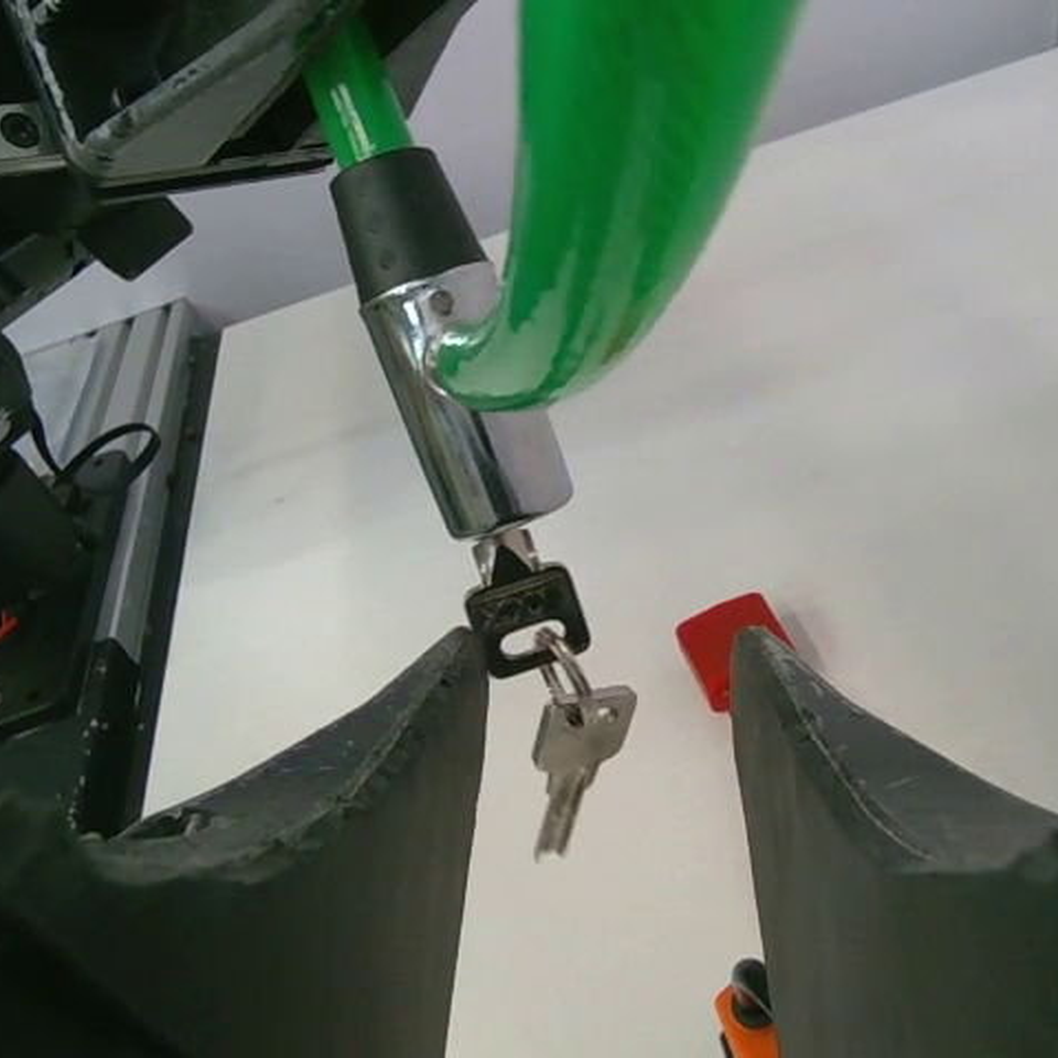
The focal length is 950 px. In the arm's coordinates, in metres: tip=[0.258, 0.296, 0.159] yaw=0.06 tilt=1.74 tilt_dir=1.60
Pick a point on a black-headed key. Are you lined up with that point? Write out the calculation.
Black-headed key: pixel (527, 609)
Going straight down, the gripper lands at: (605, 644)
Gap right in the image ≈ -0.011 m
Gap up in the image ≈ 0.003 m
Image right, in the arm's axes = (cos(yaw), sin(yaw)) = (cos(0.06), sin(0.06)) = (0.998, 0.060)
Image up, in the arm's axes = (-sin(yaw), cos(yaw)) = (-0.060, 0.998)
Move = gap right × image right + gap up × image up = -0.011 × (0.998, 0.060) + 0.003 × (-0.060, 0.998) = (-0.011, 0.002) m
New position = tip + move = (0.258, 0.296) + (-0.011, 0.002) = (0.247, 0.298) m
Length of the move = √((-0.011)² + 0.002²) = 0.011 m
Lined up (within 0.02 m)? 0.011 < 0.02, so yes
